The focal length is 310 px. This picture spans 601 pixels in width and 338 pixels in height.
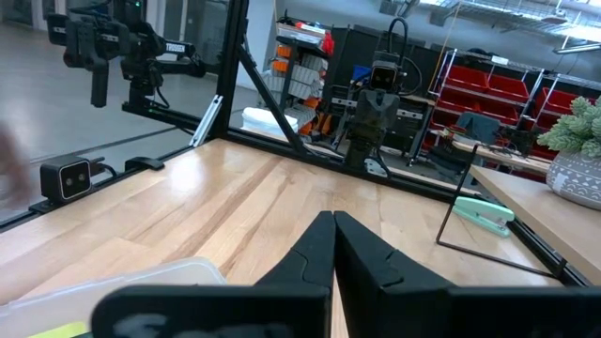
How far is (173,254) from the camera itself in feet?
1.122

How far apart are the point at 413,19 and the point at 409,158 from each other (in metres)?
1.976

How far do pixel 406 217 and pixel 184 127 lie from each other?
589 millimetres

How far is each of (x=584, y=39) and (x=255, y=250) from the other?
5141 mm

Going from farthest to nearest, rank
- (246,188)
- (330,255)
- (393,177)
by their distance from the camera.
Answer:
(393,177) > (246,188) > (330,255)

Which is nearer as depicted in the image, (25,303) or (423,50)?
(25,303)

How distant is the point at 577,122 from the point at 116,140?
288.3 cm

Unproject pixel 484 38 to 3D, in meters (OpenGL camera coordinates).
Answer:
(2.383, 1.734, -3.933)

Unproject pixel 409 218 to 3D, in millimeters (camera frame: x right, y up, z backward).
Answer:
(210, -93, -588)

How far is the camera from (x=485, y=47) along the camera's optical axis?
3.948 metres

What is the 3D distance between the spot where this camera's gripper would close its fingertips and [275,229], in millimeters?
343

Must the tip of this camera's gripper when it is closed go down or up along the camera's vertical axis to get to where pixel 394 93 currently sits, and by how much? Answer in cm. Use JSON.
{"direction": "up", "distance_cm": 16.7}

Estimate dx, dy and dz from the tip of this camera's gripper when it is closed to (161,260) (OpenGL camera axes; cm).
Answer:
(-16.5, -8.0, -22.1)

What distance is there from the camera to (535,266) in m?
0.519

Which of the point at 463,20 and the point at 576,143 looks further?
the point at 463,20

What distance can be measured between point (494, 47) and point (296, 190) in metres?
4.503

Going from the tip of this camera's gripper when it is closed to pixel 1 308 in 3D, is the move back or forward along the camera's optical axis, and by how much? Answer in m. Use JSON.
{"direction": "forward", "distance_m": 0.125}

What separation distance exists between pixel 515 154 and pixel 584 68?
8.463 feet

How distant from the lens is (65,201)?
1.227ft

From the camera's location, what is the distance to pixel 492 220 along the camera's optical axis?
62.7 centimetres

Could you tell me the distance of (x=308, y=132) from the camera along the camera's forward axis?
344.6 centimetres

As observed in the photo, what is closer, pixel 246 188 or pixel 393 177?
pixel 246 188

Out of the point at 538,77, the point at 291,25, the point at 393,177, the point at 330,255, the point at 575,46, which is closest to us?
the point at 330,255

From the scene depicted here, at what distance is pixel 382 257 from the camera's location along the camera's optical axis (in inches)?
2.75

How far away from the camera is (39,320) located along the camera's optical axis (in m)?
0.237

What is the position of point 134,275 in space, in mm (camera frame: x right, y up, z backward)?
(-153, -96, -276)

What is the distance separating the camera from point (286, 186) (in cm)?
59.8
